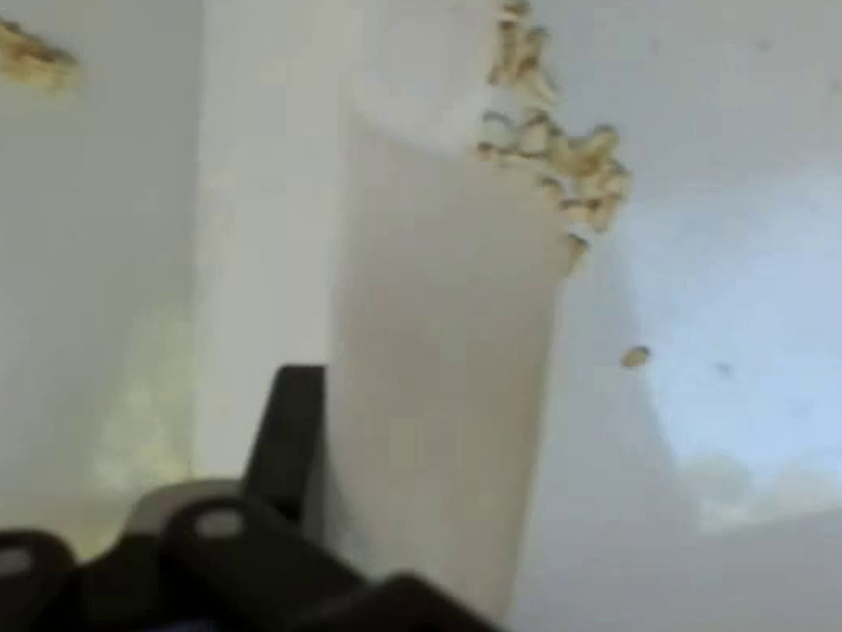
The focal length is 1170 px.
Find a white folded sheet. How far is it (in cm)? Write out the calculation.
Location: (441, 308)
Edge pixels: (196, 242), (573, 252)
Span in the image = √((573 − 196)² + (252 − 242)²) = 377 px
True span ≈ 7.6 cm
Depth = focal length × true span / span in the image = 1170 × 7.6 / 377 = 23.6 cm
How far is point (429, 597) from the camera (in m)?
0.10
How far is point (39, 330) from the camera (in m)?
0.24
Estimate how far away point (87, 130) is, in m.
0.22
